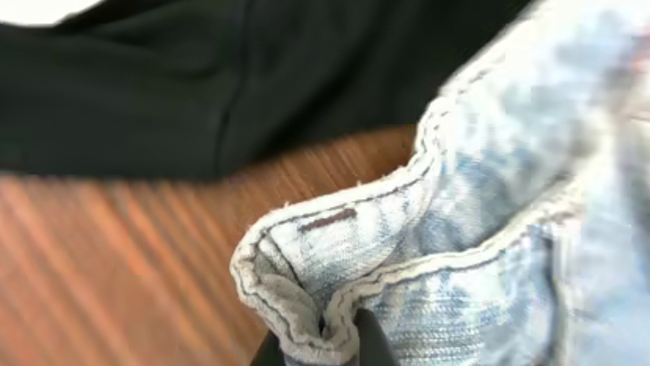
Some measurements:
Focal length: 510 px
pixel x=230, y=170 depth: 6.3 in
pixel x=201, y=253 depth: 6.7 in
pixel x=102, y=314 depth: 6.5 in
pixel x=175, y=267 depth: 6.6 in
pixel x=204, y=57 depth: 5.7 in
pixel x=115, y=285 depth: 6.4 in
